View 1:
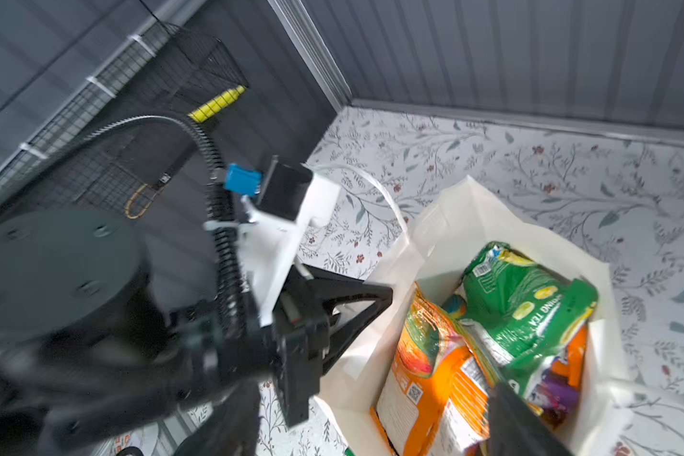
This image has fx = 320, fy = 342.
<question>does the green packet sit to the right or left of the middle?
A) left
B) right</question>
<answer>B</answer>
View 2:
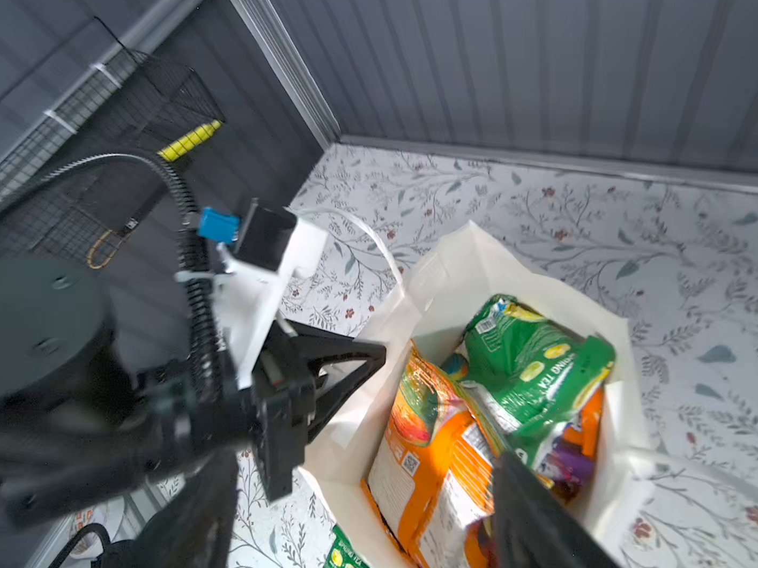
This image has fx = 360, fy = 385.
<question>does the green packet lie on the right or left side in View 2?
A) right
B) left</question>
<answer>A</answer>
